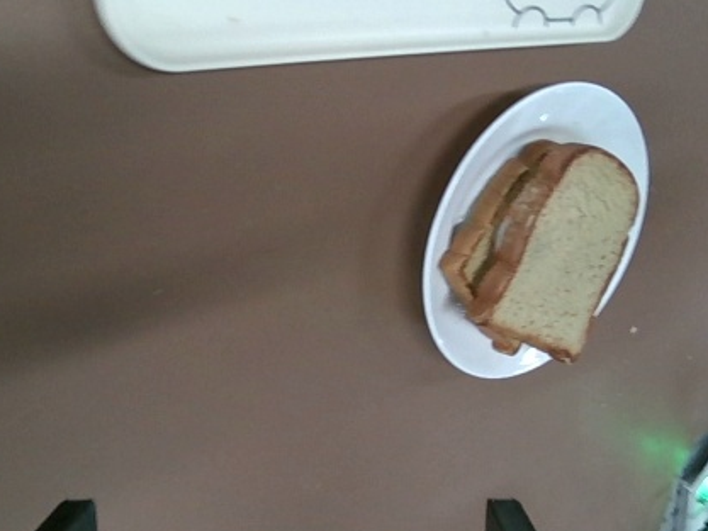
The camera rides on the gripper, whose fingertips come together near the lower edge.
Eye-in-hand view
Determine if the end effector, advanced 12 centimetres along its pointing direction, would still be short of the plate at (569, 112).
Yes
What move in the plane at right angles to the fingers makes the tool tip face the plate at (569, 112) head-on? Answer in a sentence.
Jog 17.0 centimetres right and 14.1 centimetres up.
